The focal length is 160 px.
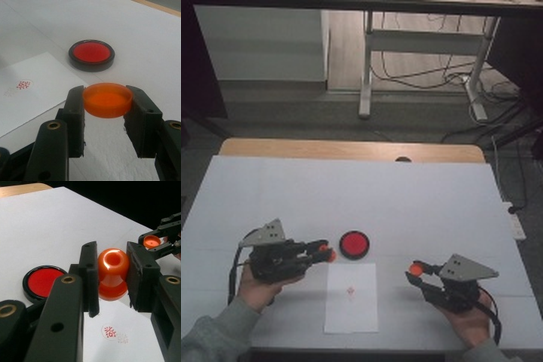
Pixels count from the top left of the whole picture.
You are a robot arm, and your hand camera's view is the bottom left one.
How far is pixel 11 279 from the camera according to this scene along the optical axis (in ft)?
0.783

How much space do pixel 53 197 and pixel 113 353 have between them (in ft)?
1.509

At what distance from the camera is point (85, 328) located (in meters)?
0.208

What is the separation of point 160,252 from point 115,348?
152 mm

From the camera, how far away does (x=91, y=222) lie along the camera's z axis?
434mm

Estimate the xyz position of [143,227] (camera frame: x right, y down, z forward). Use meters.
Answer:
(0.166, -0.137, 0.499)

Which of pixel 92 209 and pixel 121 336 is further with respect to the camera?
pixel 92 209

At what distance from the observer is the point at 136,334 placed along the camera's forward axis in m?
0.219

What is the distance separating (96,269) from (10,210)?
376 millimetres

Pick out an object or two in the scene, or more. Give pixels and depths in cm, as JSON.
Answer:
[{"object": "glossy orange plastic stamp", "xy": [113, 273], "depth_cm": 8.4}]

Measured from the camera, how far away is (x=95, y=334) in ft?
0.675

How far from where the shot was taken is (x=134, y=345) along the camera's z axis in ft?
0.675

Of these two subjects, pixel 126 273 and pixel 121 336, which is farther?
pixel 121 336

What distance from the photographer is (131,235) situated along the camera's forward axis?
441 millimetres

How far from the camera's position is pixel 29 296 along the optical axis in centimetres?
21.1

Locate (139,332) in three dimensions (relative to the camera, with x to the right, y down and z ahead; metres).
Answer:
(0.069, 0.084, 0.222)

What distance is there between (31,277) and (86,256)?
17.2 centimetres
